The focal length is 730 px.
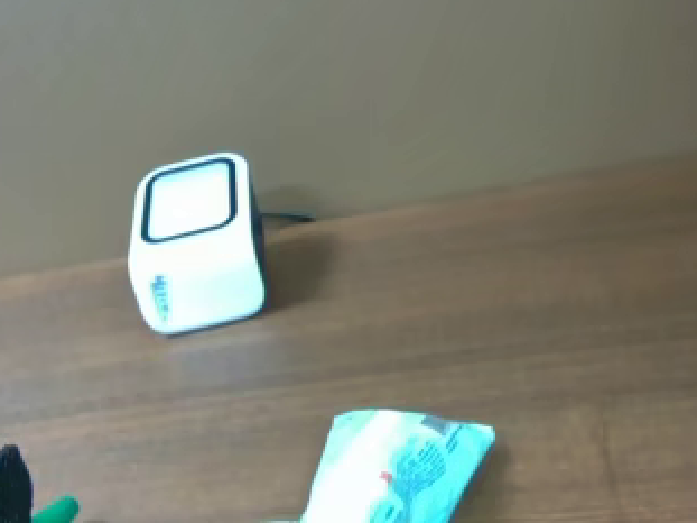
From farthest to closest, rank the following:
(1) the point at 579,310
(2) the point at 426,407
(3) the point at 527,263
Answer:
(3) the point at 527,263
(1) the point at 579,310
(2) the point at 426,407

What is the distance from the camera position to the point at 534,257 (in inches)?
19.98

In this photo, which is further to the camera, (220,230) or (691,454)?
(220,230)

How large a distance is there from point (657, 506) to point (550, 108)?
14.33 inches

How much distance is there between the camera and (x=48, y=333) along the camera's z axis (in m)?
0.578

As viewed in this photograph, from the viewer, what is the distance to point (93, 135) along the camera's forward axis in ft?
2.061

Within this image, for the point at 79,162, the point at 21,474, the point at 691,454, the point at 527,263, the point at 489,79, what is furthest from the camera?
the point at 79,162

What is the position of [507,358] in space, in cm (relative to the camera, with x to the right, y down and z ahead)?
(9.2, 5.5, 41.6)

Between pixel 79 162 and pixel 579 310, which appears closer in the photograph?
pixel 579 310

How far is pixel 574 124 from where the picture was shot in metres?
0.591

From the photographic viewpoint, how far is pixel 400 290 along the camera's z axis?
1.674 ft

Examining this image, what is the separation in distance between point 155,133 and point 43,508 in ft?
1.078

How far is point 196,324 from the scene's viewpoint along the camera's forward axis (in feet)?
1.721

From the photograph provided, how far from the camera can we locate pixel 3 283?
686 millimetres

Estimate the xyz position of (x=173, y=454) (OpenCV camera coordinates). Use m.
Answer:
(-0.096, 0.106, 0.413)

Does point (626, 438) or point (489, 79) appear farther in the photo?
point (489, 79)

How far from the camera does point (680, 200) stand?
526mm

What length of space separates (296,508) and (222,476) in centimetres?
5.2

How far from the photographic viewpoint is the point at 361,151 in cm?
61.8

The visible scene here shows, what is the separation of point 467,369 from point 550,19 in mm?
299

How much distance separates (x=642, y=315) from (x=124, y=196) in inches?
17.64

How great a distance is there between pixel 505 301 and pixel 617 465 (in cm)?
15.6

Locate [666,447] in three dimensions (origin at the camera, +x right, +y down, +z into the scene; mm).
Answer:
(146, 85, 330)
